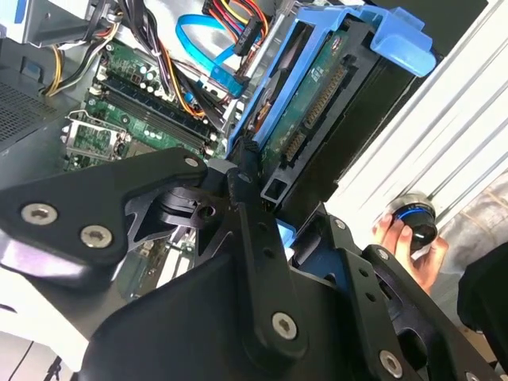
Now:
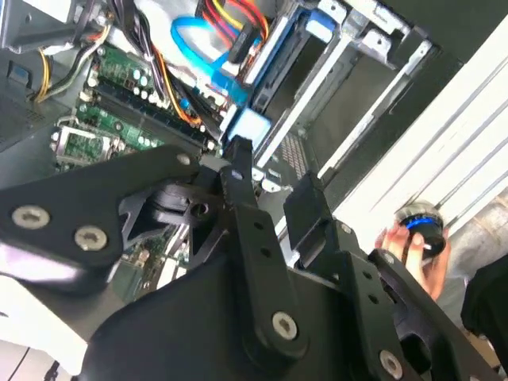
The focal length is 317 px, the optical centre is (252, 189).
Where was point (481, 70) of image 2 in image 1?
[469, 66]
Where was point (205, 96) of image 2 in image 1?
[208, 90]
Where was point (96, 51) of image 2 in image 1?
[105, 47]
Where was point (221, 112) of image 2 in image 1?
[223, 104]
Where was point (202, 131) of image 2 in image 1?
[205, 123]
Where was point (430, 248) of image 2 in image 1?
[423, 236]
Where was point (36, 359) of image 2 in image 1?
[39, 354]
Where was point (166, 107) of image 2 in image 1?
[171, 100]
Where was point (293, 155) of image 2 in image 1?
hidden
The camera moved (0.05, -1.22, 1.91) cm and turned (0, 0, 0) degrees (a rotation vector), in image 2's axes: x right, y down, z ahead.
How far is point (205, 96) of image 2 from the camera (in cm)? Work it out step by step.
In image 1: (208, 90)
Lens distortion: small
With the camera's turn undone = (208, 90) rotated by (0, 0, 0) degrees = (208, 90)
Parallax in y = 90 − 96 = -6 px, too small to triangulate
Estimated depth ≈ 32.1 cm
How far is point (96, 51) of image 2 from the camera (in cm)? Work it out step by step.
In image 1: (105, 47)
Lens distortion: small
With the camera's turn undone = (105, 47) rotated by (0, 0, 0) degrees = (105, 47)
Parallax in x = 105 − 96 = 9 px, too small to triangulate
Estimated depth ≈ 32.9 cm
